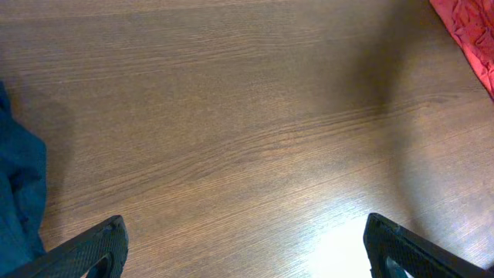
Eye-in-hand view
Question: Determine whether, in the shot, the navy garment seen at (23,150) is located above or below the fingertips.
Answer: above

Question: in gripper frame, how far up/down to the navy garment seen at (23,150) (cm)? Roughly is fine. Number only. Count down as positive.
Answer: 6

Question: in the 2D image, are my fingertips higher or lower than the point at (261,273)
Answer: higher

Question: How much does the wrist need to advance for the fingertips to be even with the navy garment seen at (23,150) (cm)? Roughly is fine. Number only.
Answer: 16

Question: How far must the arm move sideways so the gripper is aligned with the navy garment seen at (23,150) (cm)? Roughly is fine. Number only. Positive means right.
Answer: -24

